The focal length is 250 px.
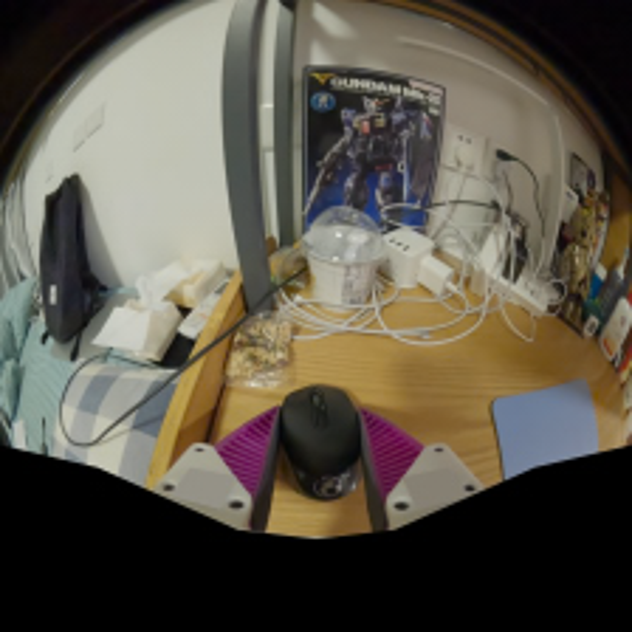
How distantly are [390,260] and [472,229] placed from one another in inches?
9.06

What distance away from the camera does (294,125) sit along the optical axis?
0.936 ft

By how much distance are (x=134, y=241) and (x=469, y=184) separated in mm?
776

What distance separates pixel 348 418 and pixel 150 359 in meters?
0.365

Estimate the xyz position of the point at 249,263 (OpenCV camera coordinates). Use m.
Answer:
(-0.069, -0.053, 0.244)

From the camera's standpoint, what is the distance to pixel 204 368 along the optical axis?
0.194m

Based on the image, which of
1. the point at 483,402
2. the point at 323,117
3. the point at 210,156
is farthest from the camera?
the point at 210,156

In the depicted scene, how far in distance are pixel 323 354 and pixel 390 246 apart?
172mm

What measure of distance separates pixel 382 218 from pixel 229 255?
336mm

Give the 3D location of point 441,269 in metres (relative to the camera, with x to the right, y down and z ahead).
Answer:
(0.165, -0.060, 0.293)

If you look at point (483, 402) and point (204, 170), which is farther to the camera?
point (204, 170)

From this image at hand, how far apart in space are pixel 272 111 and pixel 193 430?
42.8cm

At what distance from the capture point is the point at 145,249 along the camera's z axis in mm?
510

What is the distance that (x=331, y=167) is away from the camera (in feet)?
0.967

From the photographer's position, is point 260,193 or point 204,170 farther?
point 204,170

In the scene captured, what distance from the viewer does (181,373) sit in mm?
198

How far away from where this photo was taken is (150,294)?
391mm

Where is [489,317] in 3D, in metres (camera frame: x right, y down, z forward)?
(0.250, 0.003, 0.292)

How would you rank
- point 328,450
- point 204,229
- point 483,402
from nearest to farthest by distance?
1. point 328,450
2. point 483,402
3. point 204,229

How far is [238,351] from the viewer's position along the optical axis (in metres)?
0.236

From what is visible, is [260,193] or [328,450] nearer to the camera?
[328,450]

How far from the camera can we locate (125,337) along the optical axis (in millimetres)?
309

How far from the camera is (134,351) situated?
0.297 m
